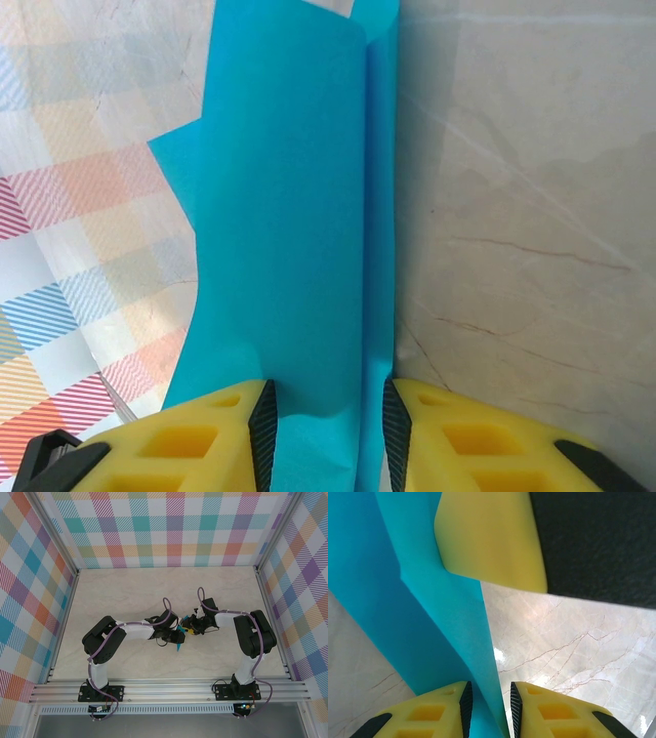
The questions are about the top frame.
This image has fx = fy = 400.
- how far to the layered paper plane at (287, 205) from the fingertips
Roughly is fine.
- 5 centimetres.
